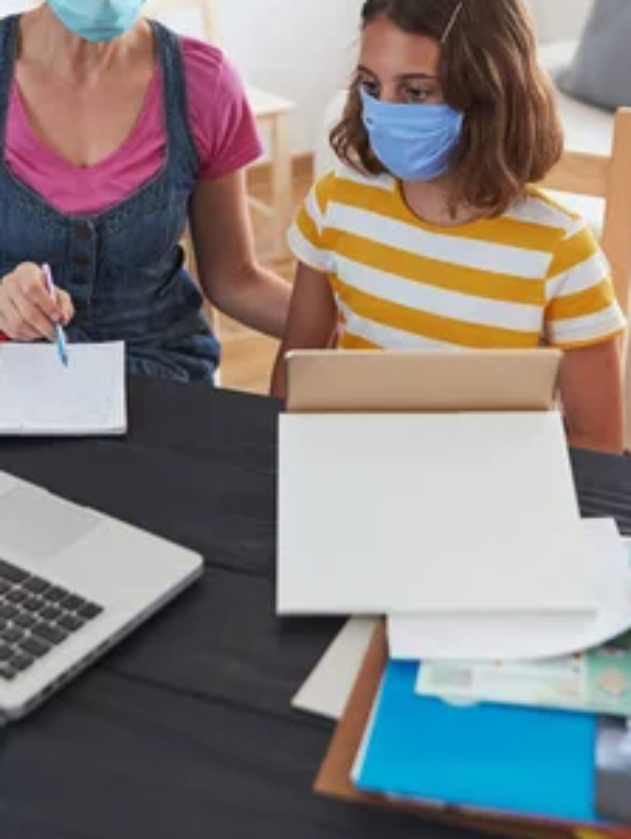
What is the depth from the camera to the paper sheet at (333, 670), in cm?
94.0
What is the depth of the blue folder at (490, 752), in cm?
84.0
